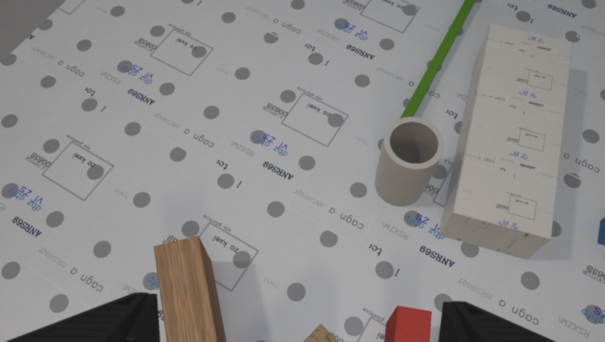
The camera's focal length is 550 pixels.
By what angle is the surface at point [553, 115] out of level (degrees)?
0 deg

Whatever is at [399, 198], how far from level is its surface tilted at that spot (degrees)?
88 deg

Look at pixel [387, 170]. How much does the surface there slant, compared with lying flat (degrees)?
90 deg

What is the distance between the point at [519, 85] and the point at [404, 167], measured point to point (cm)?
15 centimeters

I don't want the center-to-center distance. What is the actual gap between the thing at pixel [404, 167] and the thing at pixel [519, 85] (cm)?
2 centimeters

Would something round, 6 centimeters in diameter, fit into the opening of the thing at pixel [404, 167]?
no

